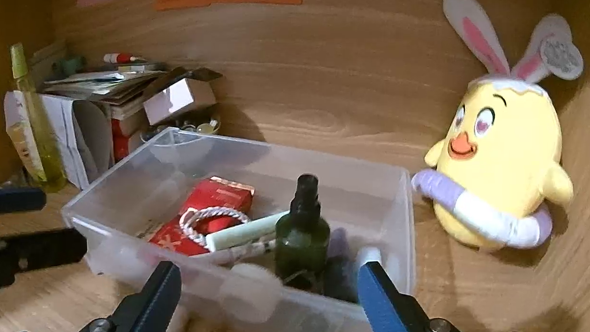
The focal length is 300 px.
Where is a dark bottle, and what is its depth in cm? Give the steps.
Pixel: (303, 231)
Endpoints: (275, 228), (329, 234)
Span in the image = sqrt((329 - 275)^2 + (234 - 228)^2) = 54 px
Actual span: about 4.0 cm
Depth = focal length * actual span / span in the image = 300 * 4.0 / 54 = 22.2 cm
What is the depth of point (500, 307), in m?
0.197
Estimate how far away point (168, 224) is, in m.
0.269
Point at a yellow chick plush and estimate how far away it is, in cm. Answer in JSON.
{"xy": [494, 162], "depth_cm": 19.9}
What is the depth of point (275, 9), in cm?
31.4
